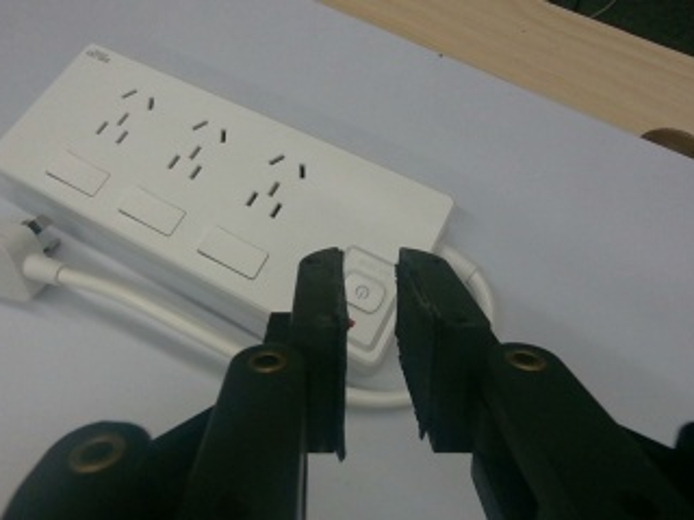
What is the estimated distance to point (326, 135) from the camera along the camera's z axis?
0.254m

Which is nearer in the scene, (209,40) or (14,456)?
(14,456)

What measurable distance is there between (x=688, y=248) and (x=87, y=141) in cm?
29.4

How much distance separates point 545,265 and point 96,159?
0.721 feet

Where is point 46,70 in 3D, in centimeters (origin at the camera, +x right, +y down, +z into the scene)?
(-17.9, -11.3, 27.2)

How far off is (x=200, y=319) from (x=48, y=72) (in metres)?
0.186

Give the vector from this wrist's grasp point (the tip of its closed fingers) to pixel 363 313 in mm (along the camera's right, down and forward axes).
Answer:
(2, 15, 79)

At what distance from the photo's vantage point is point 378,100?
262 mm

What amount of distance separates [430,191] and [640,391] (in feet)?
0.407

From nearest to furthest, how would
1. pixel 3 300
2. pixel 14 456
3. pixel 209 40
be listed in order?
pixel 14 456, pixel 3 300, pixel 209 40

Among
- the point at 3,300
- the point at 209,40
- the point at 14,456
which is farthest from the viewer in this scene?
the point at 209,40

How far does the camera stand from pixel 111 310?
0.714ft

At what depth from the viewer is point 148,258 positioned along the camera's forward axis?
0.210 meters

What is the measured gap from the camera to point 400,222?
208mm

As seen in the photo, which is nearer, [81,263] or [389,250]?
[389,250]

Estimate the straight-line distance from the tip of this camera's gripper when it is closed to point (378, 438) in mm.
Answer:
110

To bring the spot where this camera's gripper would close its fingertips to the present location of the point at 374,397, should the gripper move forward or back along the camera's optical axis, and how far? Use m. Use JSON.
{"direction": "forward", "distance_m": 0.083}

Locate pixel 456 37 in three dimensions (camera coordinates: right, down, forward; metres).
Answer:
(0.070, -0.143, 0.304)

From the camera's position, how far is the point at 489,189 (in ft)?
0.793

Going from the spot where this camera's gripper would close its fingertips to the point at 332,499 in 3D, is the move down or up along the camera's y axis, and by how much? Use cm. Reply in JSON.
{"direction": "down", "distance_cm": 9.0}

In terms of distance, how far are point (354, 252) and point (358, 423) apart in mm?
73

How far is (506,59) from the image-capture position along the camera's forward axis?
297mm

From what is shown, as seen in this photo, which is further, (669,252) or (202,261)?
(669,252)

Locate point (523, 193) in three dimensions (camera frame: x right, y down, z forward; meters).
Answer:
(0.089, -0.033, 0.241)

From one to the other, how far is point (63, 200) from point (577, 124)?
262 millimetres

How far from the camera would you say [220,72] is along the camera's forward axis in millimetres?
270

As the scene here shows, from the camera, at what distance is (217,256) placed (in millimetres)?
201
